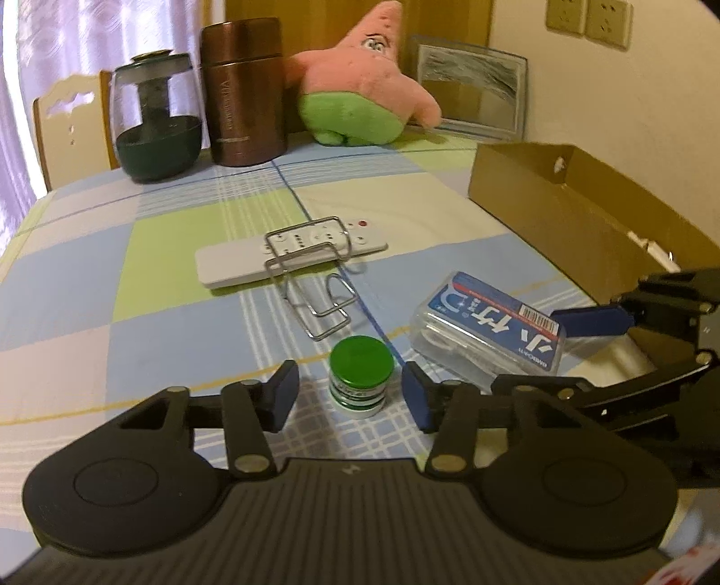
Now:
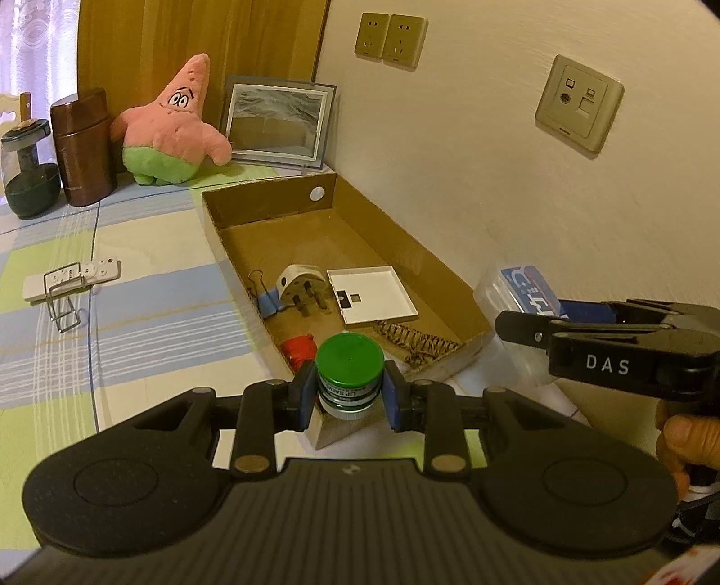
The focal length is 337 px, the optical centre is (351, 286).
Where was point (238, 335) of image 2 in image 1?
hidden
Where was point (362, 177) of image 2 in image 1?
hidden
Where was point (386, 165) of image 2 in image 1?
[603, 143]
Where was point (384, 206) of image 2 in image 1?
hidden
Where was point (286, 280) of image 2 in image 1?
hidden
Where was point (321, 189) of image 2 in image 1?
[561, 161]
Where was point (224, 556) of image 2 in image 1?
on the gripper
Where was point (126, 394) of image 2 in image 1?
hidden
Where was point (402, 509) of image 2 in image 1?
on the gripper
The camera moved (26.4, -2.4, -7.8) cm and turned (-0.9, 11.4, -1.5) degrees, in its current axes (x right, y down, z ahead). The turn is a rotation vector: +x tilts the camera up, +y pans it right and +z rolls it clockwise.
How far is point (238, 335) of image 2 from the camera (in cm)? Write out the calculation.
Same point in image 1: hidden, so can't triangulate
Estimated depth ≈ 32.6 cm
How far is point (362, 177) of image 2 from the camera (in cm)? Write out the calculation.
Same point in image 1: hidden, so can't triangulate
Estimated depth ≈ 59.7 cm
